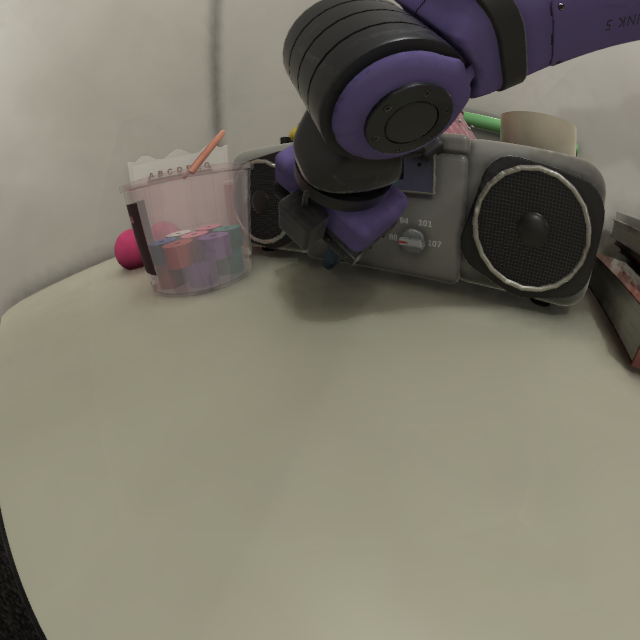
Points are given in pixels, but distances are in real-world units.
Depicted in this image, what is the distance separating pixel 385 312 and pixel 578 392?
0.526 ft

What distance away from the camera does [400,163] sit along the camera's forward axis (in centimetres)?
14.9

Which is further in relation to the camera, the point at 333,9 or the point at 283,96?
the point at 283,96

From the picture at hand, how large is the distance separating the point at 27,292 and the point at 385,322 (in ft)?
2.043

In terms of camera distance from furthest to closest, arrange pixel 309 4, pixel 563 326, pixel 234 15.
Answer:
pixel 234 15 > pixel 309 4 > pixel 563 326

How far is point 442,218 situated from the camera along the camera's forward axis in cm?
23.9

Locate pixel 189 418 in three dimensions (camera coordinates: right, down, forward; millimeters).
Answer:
(-69, 52, 139)

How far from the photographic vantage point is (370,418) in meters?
0.138

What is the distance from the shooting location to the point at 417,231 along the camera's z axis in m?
0.253

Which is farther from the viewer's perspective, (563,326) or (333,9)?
(563,326)

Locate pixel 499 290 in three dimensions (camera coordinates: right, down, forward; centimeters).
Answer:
(18.9, -3.1, 26.8)

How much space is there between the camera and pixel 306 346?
19.6 cm

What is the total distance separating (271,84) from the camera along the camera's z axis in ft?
1.598

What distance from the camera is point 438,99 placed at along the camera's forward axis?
3.47 inches

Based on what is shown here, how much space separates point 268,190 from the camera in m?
0.328

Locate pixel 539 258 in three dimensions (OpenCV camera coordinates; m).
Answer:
(0.187, -0.052, 0.198)

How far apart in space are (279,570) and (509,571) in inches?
3.26

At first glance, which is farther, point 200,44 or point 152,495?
point 200,44

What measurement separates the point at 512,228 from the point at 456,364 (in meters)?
0.134

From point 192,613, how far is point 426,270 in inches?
11.76

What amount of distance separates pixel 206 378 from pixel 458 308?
0.207m

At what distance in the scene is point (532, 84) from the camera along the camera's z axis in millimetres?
254

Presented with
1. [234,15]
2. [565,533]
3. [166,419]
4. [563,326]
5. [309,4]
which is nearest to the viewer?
[565,533]
